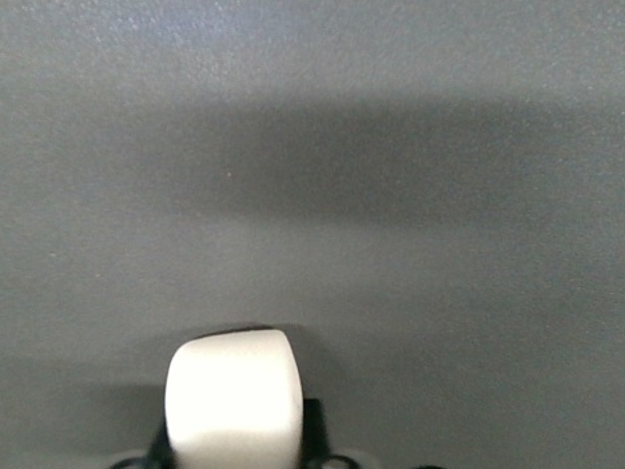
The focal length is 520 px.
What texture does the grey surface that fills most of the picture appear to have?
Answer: Fine, speckled grain
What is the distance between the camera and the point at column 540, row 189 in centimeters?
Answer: 14 cm
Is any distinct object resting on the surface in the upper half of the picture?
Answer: No, only shadow and bare surface
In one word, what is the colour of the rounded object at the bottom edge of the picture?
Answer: White
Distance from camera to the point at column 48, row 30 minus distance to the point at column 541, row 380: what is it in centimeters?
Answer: -4 cm
